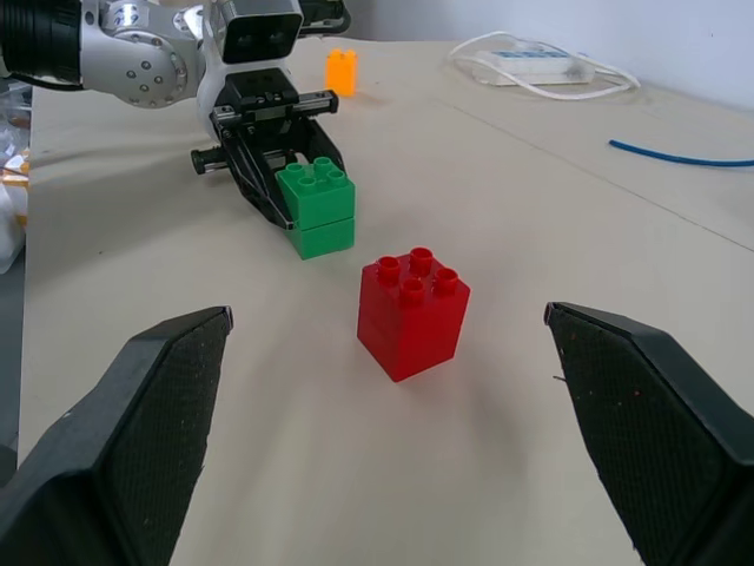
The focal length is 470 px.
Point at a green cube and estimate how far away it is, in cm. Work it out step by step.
Pixel: (318, 191)
Opposite edges: (285, 200), (351, 183)
Apparent span = √((351 − 285)² + (200 − 183)²) = 68 px
True span ≈ 3.6 cm
Depth = focal length × true span ÷ apparent span = 470 × 3.6 ÷ 68 = 24.9 cm
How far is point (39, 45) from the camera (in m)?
0.274
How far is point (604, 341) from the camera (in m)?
0.081
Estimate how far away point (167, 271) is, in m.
0.241
